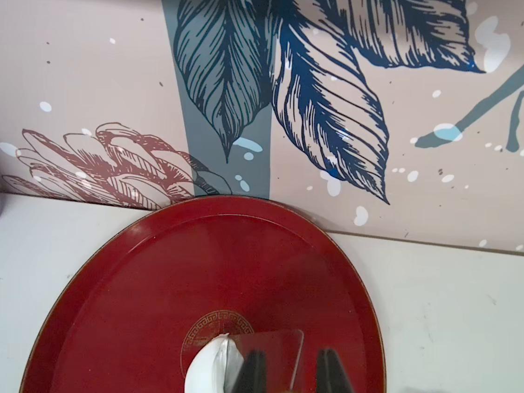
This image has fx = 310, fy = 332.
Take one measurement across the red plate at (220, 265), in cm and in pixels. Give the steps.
Real span ≈ 30.3 cm
Edges: (38, 336), (378, 328)
Apparent span = √((378 − 38)² + (336 − 328)²) = 340 px
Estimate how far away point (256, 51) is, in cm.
24.8
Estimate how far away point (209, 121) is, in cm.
30.0
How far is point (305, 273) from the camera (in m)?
0.348
